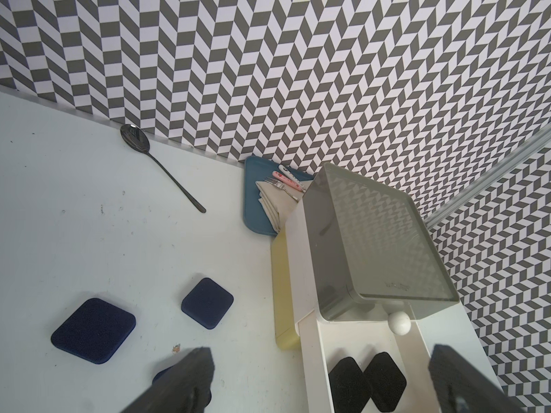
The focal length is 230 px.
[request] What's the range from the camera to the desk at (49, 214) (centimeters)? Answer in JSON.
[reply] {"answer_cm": 37.4}
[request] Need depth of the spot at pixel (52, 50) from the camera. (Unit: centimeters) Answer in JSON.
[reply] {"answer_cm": 43.4}
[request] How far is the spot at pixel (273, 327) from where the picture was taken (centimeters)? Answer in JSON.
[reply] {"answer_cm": 39.3}
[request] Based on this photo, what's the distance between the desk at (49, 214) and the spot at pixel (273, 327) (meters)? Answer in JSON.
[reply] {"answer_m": 0.357}
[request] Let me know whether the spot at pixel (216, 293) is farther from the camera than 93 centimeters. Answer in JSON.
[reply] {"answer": false}
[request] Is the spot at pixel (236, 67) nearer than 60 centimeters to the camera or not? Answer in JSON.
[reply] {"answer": true}
